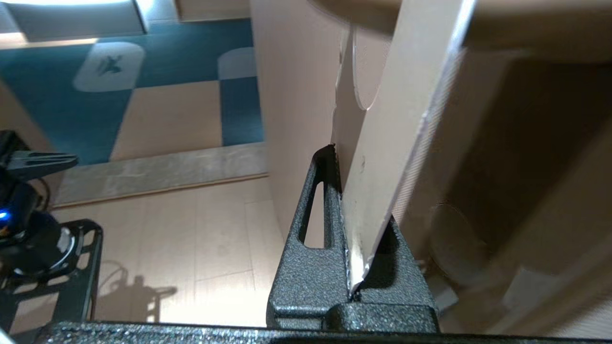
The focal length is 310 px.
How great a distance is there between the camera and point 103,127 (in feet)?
5.81

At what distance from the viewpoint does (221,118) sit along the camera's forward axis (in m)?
1.79

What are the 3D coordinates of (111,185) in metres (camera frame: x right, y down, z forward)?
(-0.911, 0.047, 1.437)

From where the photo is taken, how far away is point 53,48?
266.8 cm

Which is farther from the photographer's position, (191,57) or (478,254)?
(191,57)

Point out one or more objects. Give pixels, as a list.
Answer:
- card (397,120)

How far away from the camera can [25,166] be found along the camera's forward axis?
0.42 m

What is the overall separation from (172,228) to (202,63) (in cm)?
151.6

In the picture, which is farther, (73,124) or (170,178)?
(73,124)

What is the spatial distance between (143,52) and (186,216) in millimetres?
1881

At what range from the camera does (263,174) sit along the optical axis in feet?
4.65

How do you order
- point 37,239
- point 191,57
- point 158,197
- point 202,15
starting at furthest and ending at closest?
point 202,15, point 191,57, point 158,197, point 37,239

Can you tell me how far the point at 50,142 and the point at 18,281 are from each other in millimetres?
1513

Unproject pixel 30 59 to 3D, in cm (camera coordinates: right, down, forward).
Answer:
(-224.6, -94.0, 250.1)

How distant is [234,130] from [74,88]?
4.344 feet

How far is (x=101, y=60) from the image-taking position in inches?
95.76

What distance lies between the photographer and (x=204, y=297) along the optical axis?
3.449 feet

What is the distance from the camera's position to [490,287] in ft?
0.38
